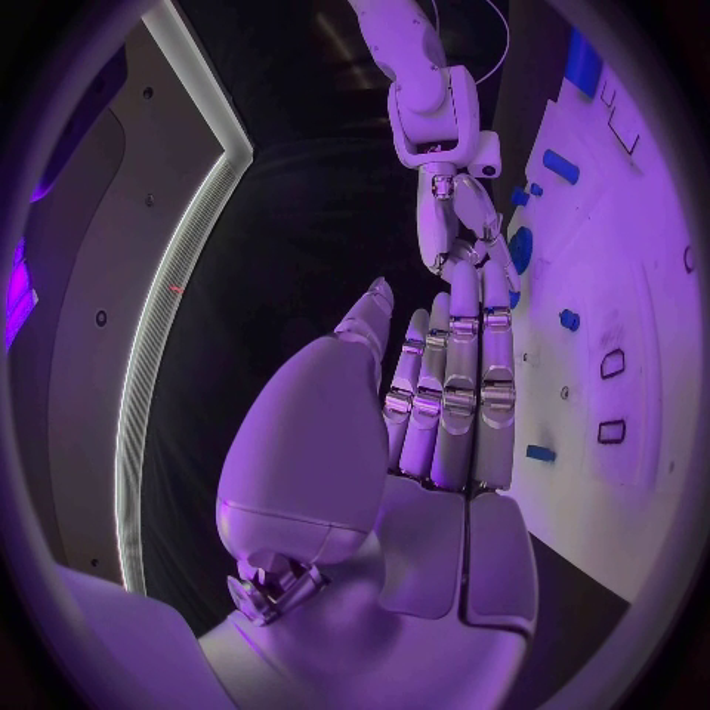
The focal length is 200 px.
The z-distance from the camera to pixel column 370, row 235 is 0.924 m.
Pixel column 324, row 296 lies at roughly 0.940 m from the camera.
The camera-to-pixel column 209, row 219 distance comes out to 1.085 m.
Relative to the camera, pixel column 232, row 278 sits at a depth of 1.048 m.
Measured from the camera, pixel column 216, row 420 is 0.940 m away.
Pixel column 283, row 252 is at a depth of 1.003 m.
